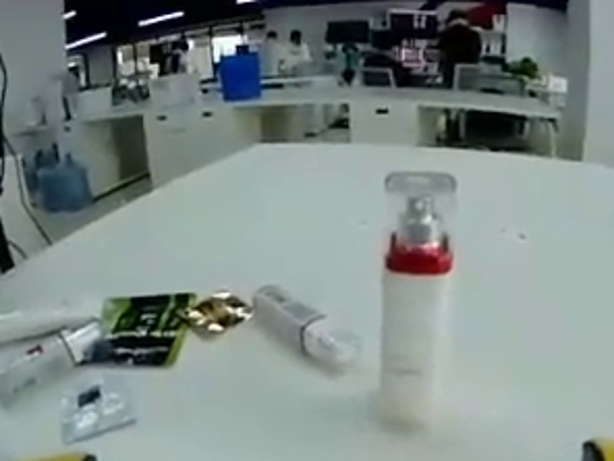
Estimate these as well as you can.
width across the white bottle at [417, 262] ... 0.036 metres
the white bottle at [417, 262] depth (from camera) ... 0.230 metres
